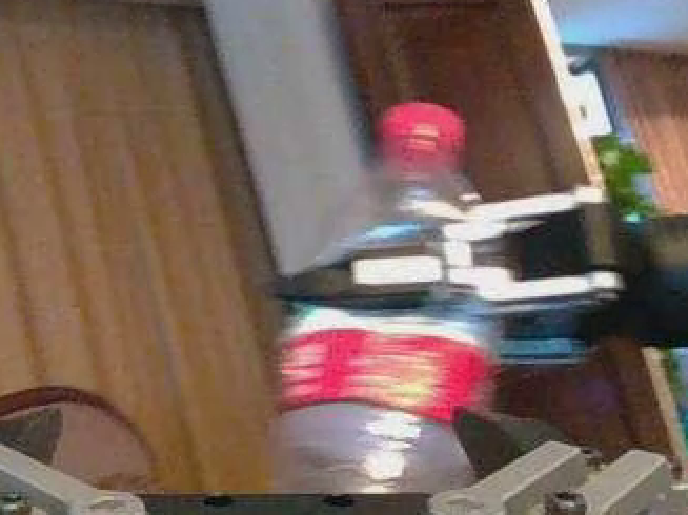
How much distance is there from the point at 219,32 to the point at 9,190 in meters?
0.854

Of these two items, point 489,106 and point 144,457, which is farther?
point 489,106

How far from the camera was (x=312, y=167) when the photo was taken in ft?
8.214

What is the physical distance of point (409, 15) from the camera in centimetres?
246.1

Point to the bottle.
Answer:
(383, 349)

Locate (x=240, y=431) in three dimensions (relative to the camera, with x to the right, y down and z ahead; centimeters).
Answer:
(-36.4, 61.1, 289.9)

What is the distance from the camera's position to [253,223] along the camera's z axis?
313.7cm

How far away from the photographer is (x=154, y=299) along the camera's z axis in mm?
2760

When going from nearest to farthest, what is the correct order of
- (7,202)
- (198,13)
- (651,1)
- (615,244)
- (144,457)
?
(615,244), (144,457), (7,202), (651,1), (198,13)

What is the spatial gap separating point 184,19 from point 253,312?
3.859 feet

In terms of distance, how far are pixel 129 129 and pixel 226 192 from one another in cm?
44.8

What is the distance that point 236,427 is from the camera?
9.473 ft

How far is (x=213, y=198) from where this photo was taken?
3.046 meters

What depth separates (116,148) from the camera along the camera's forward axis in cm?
279.6

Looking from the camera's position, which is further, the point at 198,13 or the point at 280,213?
the point at 198,13

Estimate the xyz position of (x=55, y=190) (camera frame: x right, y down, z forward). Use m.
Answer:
(-0.930, -0.217, 2.577)

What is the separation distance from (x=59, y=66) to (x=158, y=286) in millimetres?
828

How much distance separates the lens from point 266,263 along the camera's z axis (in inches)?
120.38
